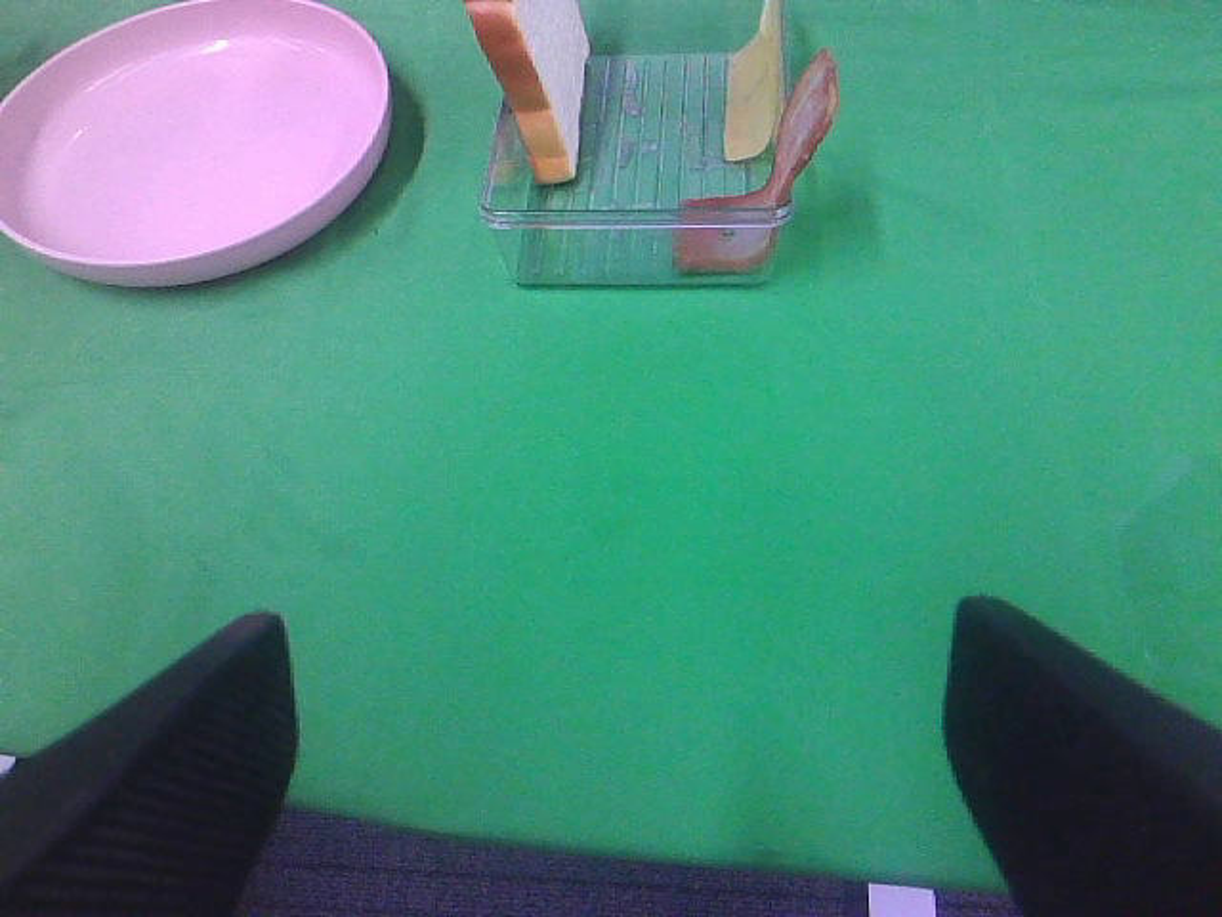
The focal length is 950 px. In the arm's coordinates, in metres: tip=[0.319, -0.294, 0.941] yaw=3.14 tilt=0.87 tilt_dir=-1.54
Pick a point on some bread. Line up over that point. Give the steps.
Bread: pixel (531, 39)
Spot straight below the gripper: (622, 842)
Error right in the picture ≈ -0.035 m
Error up in the picture ≈ 0.318 m
Picture right, in the arm's axes = (cos(yaw), sin(yaw)) = (cos(3.14), sin(3.14)) = (-1.000, 0.002)
Picture up, in the arm's axes = (-sin(yaw), cos(yaw)) = (-0.002, -1.000)
Move = error right × picture right + error up × picture up = -0.035 × (-1.000, 0.002) + 0.318 × (-0.002, -1.000) = (0.034, -0.318) m
Goal = tip + move = (0.319, -0.294) + (0.034, -0.318) = (0.353, -0.612) m
Distance to move = √(0.034² + (-0.318)²) = 0.320 m
Lined up before the move (within 0.02 m)? 0.320 ≥ 0.02, so no
